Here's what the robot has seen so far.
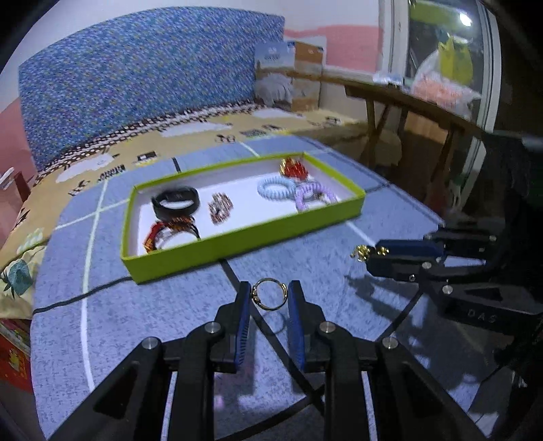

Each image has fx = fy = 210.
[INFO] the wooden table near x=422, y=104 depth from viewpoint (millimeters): 307
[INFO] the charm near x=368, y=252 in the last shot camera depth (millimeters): 152
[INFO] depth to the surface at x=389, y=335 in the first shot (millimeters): 137
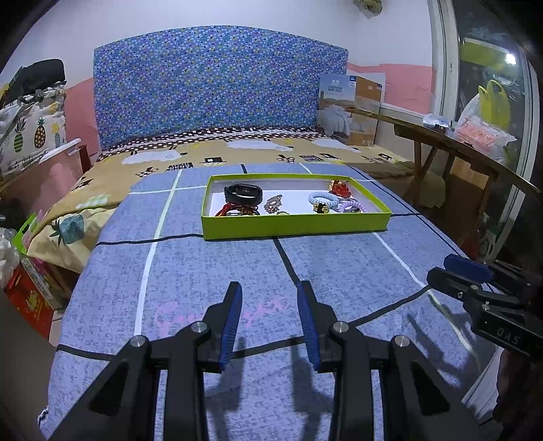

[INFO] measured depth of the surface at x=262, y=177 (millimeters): 378
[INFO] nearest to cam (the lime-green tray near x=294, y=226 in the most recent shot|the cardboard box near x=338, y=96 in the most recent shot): lime-green tray
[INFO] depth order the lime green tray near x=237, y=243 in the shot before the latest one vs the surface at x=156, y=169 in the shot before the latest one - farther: surface at x=156, y=169 in the shot before the latest one
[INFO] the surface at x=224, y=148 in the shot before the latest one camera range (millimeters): 419
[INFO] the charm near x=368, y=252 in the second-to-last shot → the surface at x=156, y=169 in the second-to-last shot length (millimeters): 383
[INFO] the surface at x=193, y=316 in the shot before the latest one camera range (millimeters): 150
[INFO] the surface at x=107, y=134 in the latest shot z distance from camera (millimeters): 1011
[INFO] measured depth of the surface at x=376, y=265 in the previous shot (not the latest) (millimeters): 141
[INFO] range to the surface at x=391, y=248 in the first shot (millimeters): 149
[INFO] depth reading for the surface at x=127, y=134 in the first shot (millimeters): 868
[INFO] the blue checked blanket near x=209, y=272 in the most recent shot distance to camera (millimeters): 213
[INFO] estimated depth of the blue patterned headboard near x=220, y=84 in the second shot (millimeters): 1133
